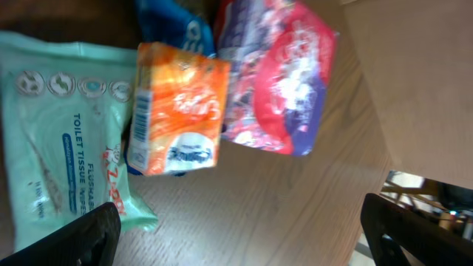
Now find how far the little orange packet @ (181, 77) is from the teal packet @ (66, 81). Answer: approx. 6.2 cm
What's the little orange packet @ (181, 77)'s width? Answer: approx. 5.4 cm
